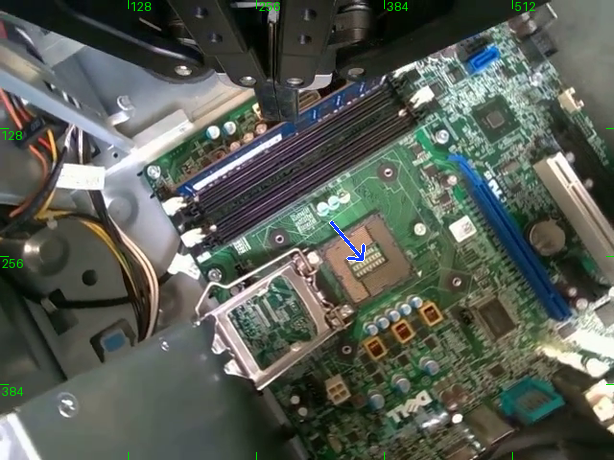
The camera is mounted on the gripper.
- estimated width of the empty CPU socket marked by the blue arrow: 3.9 cm.
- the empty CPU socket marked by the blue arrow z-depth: 22.1 cm.
